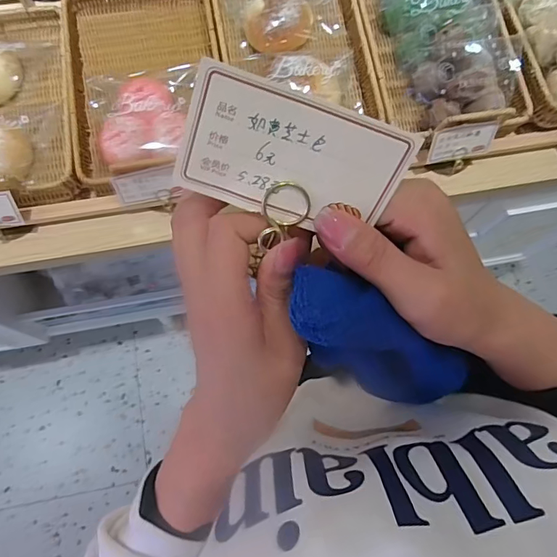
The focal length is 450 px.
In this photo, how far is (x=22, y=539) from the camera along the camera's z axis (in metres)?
1.207

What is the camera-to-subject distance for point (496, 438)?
8.66 inches

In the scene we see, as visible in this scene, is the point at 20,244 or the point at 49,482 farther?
the point at 49,482

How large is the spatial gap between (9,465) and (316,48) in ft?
4.262

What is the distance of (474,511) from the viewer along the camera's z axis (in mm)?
189

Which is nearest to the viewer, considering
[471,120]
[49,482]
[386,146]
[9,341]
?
[386,146]

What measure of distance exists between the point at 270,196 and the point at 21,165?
1.648ft

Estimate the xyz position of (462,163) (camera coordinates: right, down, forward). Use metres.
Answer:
(0.255, -0.161, 0.637)

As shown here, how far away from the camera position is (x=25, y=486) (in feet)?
4.042

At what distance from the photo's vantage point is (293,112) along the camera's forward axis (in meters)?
0.173

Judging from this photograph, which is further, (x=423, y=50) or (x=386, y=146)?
(x=423, y=50)

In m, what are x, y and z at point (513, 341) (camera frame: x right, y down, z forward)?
(0.117, 0.031, 0.232)

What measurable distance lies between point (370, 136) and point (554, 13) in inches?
25.57

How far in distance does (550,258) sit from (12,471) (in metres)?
1.724

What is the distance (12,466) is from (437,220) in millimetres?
1414

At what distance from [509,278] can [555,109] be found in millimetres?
952

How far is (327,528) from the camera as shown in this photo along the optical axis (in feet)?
0.602

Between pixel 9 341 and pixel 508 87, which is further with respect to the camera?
pixel 9 341

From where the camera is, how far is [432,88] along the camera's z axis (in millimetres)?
598

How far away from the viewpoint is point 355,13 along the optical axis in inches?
25.16

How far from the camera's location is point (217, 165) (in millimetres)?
186

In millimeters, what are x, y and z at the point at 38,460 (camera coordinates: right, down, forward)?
(-665, 504, 1253)

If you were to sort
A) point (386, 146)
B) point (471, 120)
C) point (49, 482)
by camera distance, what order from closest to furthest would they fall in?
point (386, 146)
point (471, 120)
point (49, 482)
